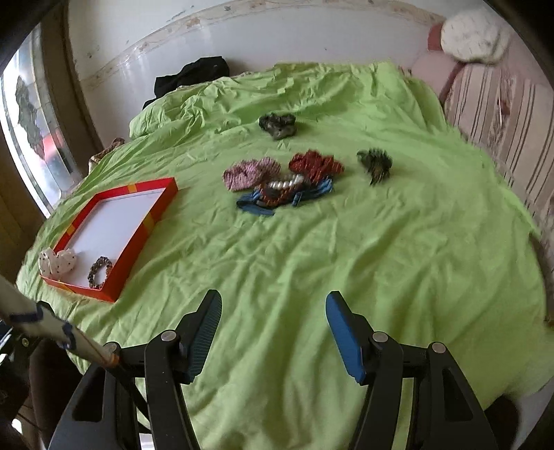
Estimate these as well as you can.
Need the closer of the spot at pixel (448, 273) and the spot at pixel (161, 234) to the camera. The spot at pixel (448, 273).
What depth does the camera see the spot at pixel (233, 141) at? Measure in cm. 50.6 cm.
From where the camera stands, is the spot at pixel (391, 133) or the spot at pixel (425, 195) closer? The spot at pixel (425, 195).
